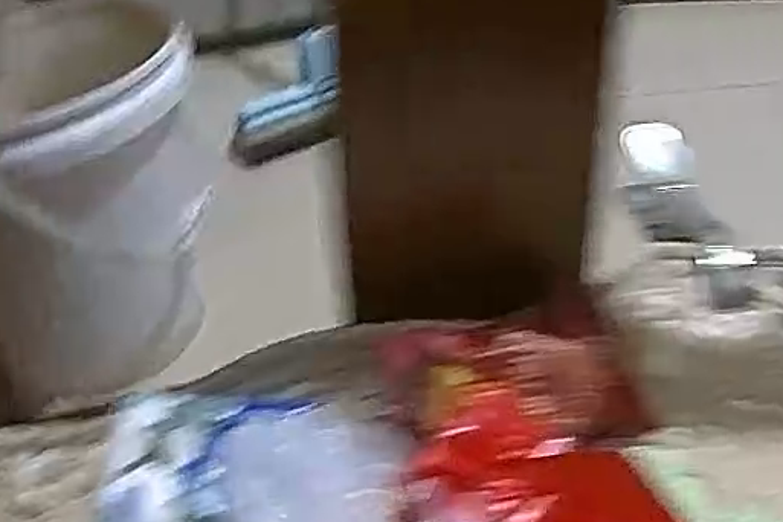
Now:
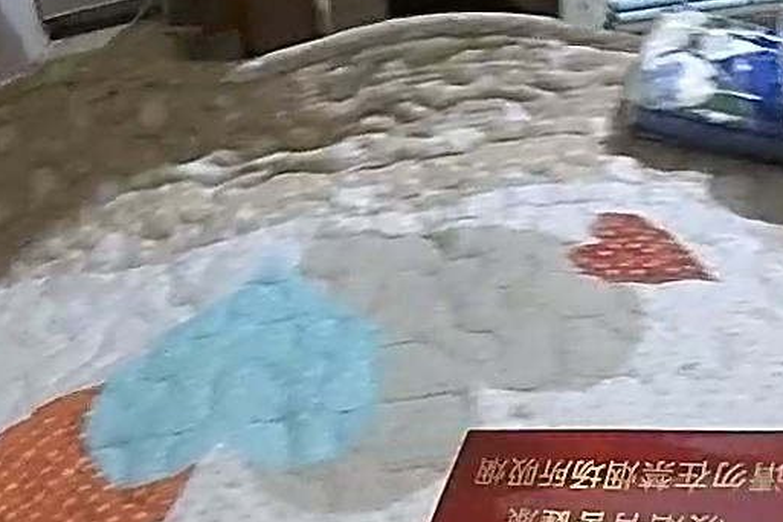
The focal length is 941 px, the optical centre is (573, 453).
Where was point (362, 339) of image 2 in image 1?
out of view
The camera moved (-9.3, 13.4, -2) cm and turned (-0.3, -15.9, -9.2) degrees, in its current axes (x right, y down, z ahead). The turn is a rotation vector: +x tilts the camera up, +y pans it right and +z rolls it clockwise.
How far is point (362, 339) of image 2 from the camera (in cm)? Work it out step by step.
Same point in image 1: out of view, so can't triangulate
Depth ~ 26.0 cm
